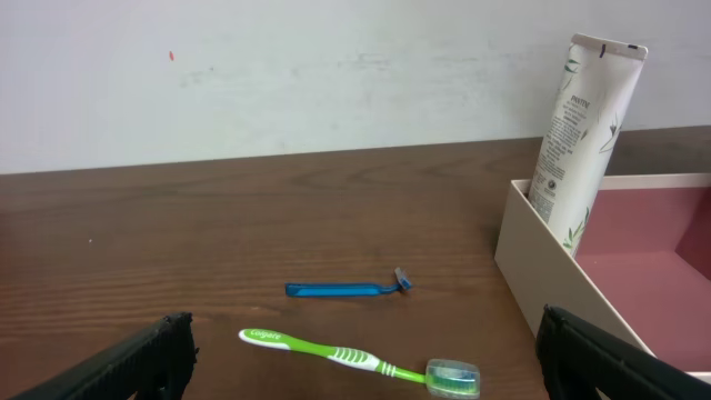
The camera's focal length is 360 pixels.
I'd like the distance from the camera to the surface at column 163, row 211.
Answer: 468 millimetres.
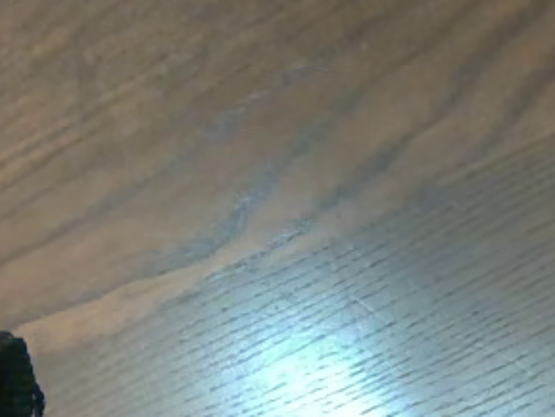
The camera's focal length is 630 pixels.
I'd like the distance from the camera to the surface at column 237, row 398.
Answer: 272 millimetres.
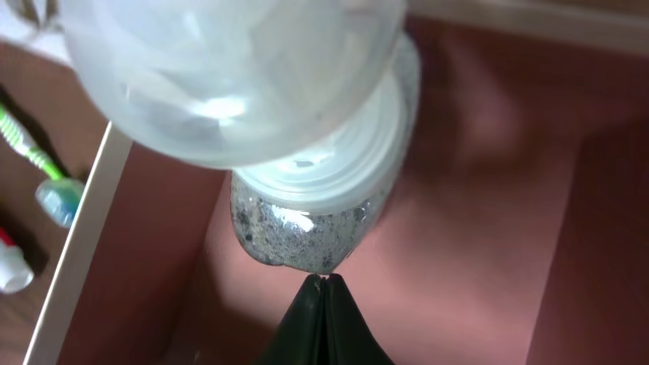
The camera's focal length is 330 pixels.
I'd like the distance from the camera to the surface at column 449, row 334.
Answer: 172 millimetres.
